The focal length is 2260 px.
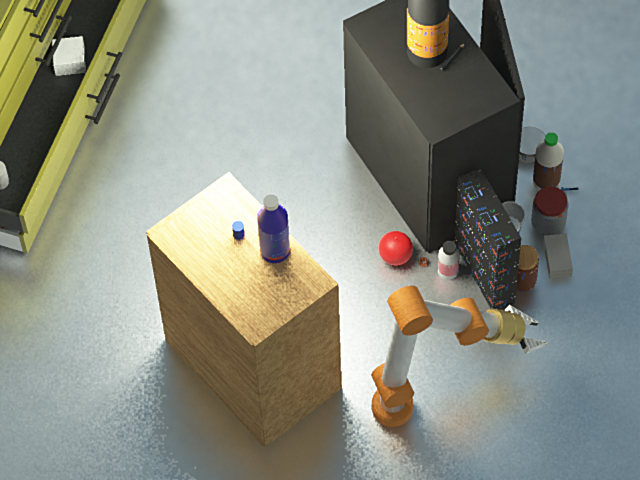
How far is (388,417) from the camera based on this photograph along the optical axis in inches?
195.29

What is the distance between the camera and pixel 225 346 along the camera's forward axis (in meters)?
4.728

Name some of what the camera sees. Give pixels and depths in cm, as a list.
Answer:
- bottle (448, 261): 510.6 cm

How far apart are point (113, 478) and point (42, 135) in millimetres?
854

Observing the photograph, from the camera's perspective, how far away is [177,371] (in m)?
5.070

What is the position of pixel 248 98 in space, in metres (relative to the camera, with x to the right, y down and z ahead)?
(-0.172, -0.340, 5.441)

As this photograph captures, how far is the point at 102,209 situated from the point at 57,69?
35.0 centimetres

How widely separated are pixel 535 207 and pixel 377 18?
1.911 feet

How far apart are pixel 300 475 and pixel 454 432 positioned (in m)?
0.353

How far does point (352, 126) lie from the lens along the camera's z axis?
17.340 feet

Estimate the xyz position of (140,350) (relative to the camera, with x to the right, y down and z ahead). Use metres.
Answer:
(-0.405, 0.249, 5.099)

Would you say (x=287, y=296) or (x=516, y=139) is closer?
(x=287, y=296)

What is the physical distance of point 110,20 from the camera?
210.69 inches

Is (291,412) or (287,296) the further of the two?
(291,412)

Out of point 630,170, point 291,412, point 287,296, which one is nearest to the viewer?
point 287,296

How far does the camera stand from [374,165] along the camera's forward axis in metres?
5.268

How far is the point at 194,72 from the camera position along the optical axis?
548.3 cm

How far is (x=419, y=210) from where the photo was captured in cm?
510.6
